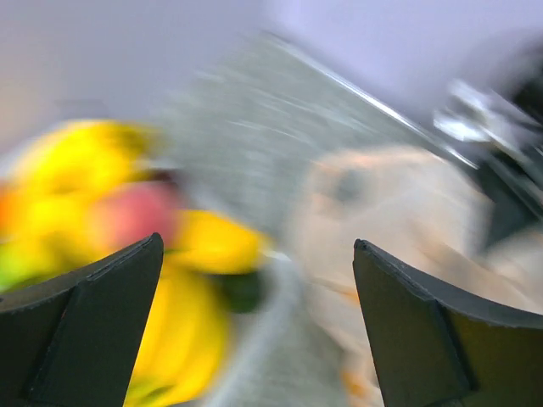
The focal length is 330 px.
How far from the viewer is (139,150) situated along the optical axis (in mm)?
376

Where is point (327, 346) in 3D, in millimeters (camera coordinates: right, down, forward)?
(75, 187, 440)

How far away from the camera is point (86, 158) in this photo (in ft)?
1.076

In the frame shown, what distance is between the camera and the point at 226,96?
1.953 ft

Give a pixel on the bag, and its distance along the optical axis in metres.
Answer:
(399, 220), 0.340 metres

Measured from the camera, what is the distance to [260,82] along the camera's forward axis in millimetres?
622

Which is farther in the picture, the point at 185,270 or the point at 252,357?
the point at 252,357

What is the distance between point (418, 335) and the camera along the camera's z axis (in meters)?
0.084

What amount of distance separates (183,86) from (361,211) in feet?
1.336

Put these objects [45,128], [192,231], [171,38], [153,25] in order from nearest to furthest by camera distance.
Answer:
[192,231] → [45,128] → [153,25] → [171,38]

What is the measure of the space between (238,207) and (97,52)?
27.8 cm

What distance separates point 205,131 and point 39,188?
0.281m

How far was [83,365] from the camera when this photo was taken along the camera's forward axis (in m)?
0.089

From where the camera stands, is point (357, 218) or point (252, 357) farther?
point (252, 357)

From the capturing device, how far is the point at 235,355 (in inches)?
13.03

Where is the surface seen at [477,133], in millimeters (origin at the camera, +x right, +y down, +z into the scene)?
(223, -78, 354)

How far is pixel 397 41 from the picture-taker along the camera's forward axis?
0.594 meters

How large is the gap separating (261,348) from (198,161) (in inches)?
11.57
